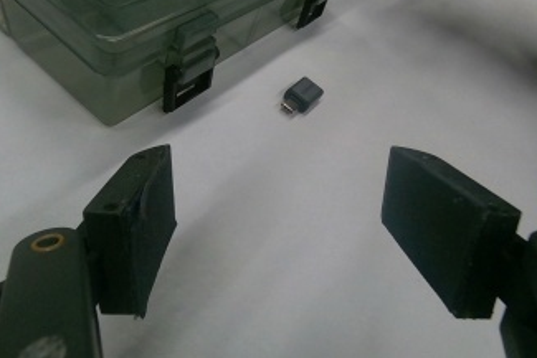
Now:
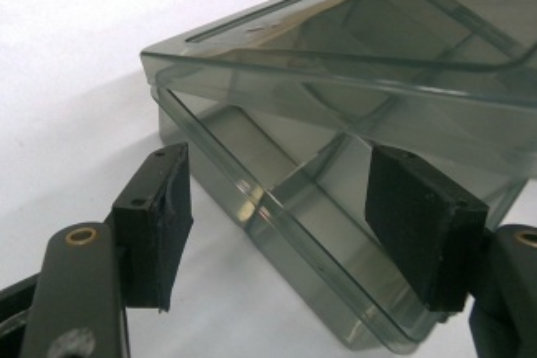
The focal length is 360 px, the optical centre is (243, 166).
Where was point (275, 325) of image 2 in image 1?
[34, 110]
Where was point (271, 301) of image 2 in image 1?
[34, 93]
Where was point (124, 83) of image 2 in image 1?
out of view
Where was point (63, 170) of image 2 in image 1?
out of view
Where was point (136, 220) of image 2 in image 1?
on the gripper
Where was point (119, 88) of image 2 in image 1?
out of view
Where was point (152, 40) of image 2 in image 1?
out of view
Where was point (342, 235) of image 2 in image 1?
hidden
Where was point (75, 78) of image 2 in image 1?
out of view
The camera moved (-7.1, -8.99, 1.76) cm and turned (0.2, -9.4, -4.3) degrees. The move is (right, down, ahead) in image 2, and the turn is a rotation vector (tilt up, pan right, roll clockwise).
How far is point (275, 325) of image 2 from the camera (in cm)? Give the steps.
In image 1: (34, 110)
Lens distortion: small
Corrected for the turn = (34, 110) rotated by (-0.2, 9.4, 4.3) degrees = (111, 103)
Disparity in y = 103 − 325 = -222 px
Pixels from centre = 103 − 166 = -63 px
Depth = (focal length × move down − pixels from centre × move ahead) ÷ disparity = (360 × (-8.99) − (-63) × 1.76) ÷ (-222) = (-3236.4 − (-110.88)) ÷ (-222) = -3125.52 ÷ (-222) = 14.1 cm
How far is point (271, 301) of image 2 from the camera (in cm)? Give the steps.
In image 1: (34, 93)
Lens distortion: small
Corrected for the turn = (34, 93) rotated by (-0.2, 9.4, 4.3) degrees = (112, 87)
Disparity in y = 87 − 301 = -214 px
Pixels from centre = 87 − 166 = -79 px
Depth = (focal length × move down − pixels from centre × move ahead) ÷ disparity = (360 × (-8.99) − (-79) × 1.76) ÷ (-214) = (-3236.4 − (-139.04)) ÷ (-214) = -3097.36 ÷ (-214) = 14.5 cm
